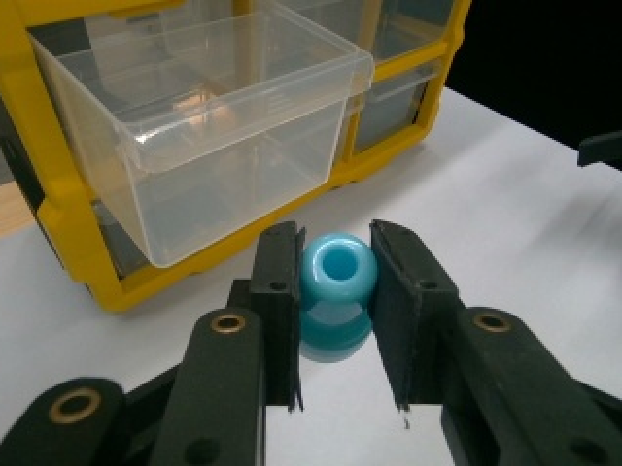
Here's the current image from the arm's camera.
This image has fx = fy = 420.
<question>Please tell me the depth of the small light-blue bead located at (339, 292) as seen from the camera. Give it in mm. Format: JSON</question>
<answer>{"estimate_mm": 91}</answer>
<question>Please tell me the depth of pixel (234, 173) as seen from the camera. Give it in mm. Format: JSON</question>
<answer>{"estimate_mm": 189}</answer>
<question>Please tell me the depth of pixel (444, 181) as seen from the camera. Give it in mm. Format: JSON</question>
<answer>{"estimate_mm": 455}</answer>
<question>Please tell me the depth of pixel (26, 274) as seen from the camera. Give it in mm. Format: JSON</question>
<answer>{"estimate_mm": 315}</answer>
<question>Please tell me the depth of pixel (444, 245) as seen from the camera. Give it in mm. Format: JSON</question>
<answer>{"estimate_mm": 388}</answer>
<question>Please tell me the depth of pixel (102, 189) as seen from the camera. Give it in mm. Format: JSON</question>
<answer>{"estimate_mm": 194}</answer>
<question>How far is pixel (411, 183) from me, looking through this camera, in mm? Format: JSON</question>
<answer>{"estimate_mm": 446}</answer>
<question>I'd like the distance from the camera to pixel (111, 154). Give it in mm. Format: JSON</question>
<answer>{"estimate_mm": 153}</answer>
